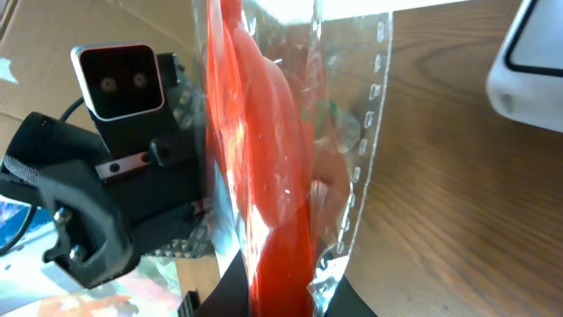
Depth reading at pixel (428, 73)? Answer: 409mm.
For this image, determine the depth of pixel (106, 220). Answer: 165mm.
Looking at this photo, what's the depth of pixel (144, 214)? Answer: 186mm.
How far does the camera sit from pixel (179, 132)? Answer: 196mm.
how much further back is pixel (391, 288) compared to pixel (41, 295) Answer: 79mm.
